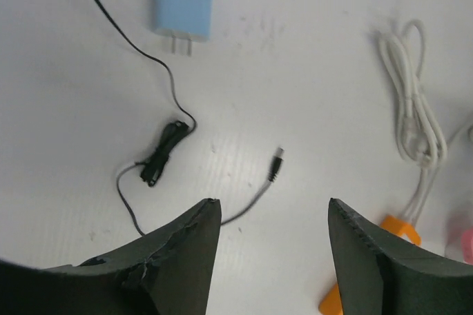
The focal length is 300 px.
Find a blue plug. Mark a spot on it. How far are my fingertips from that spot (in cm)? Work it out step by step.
Where the fingertips would meet: pixel (274, 205), depth ≈ 14.9 cm
Blue plug: pixel (181, 15), depth ≈ 23.3 cm
Ahead = object depth - fingertip depth = 23.3 - 14.9 = 8.4 cm
Right of the fingertips ≈ -7.3 cm
Down from the fingertips ≈ -13.8 cm
Distance = √(ahead² + right² + down²) = √(8.4² + (-7.3)² + (-13.8)²) = 17.7 cm
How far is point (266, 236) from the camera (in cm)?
32.8
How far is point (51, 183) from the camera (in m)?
0.234
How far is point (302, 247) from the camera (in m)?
0.352
